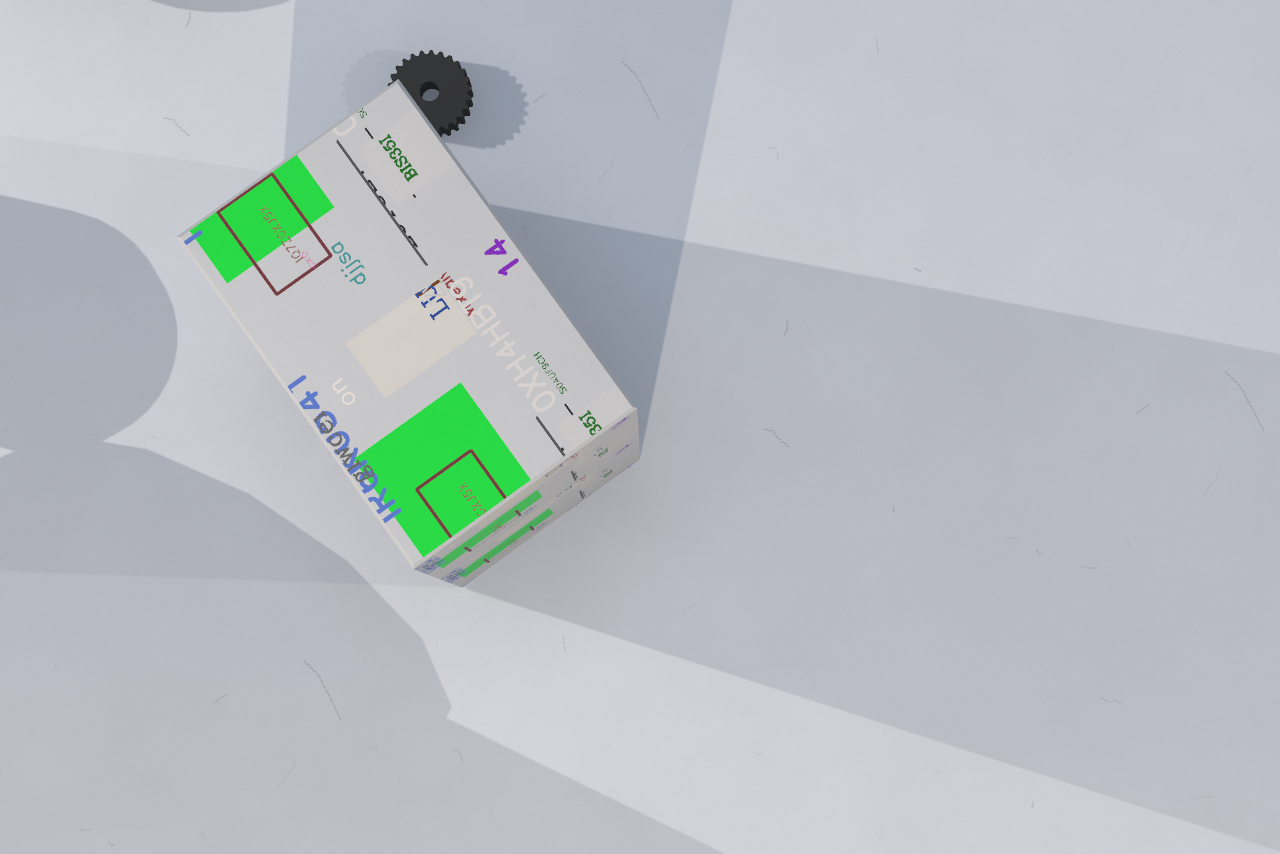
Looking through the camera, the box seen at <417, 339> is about 61.6 centimetres away.
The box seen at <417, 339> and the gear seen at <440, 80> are 17.4 centimetres apart.
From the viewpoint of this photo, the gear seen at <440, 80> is 77.2 centimetres away.
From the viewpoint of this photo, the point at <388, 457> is 61.4 centimetres away.
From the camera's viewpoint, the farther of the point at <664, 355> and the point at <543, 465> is the point at <664, 355>.
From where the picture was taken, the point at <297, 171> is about 61.9 centimetres away.
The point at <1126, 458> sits 77.3 centimetres from the camera.
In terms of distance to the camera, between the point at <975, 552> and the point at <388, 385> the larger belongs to the point at <975, 552>.
